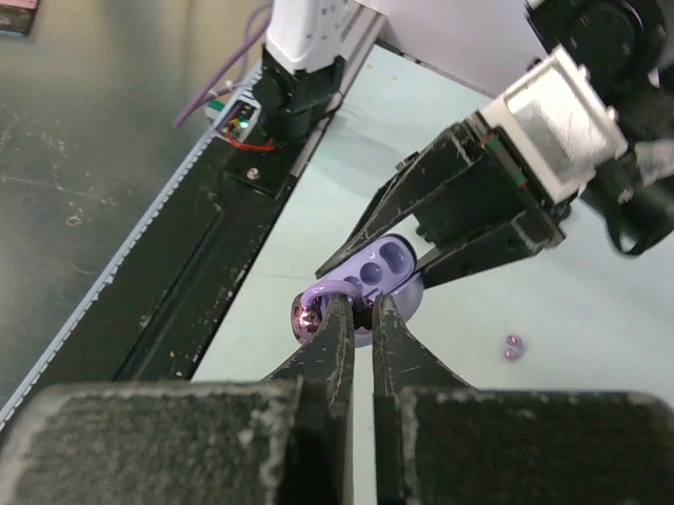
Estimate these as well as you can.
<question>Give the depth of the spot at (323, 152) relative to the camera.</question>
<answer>Around 24.1 inches.</answer>
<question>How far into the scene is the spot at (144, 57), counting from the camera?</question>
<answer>Around 24.4 inches.</answer>
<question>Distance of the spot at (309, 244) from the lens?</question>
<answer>Around 21.5 inches.</answer>
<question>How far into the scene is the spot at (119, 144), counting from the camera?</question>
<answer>Around 21.9 inches.</answer>
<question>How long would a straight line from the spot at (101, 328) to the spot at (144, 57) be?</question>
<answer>Around 14.7 inches.</answer>
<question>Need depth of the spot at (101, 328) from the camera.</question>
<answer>Around 18.2 inches.</answer>
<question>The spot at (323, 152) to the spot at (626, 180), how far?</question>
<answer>Around 18.8 inches.</answer>
